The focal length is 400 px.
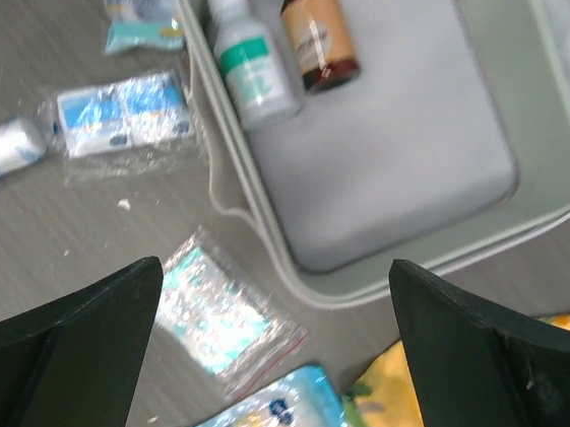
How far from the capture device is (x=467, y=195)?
337 mm

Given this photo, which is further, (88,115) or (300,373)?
(300,373)

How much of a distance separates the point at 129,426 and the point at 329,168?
0.276 metres

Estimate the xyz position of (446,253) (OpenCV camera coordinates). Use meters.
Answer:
(0.108, 0.027, 0.268)

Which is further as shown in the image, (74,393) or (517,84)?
(517,84)

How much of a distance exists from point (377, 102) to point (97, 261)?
0.871 ft

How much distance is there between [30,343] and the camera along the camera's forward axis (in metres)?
0.072

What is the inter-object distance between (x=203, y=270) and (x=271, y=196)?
0.273 ft

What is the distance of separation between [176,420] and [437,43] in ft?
1.265

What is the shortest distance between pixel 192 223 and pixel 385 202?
0.161 metres

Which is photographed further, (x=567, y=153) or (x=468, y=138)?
(x=468, y=138)

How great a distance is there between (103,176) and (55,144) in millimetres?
43

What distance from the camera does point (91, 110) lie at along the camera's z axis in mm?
312

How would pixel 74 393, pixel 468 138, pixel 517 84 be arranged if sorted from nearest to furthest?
pixel 74 393 → pixel 517 84 → pixel 468 138

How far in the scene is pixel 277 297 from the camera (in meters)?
0.336

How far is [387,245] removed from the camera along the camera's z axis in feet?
1.100

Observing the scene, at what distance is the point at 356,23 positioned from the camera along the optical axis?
325 millimetres

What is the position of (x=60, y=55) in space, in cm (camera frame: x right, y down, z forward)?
(-18.1, -12.8, 31.8)

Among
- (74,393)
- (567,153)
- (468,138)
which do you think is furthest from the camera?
(468,138)

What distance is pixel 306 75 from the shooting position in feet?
0.954

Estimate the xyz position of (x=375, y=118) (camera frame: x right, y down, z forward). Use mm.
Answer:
(74, -78, 330)

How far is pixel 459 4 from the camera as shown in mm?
330

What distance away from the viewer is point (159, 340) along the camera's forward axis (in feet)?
1.085
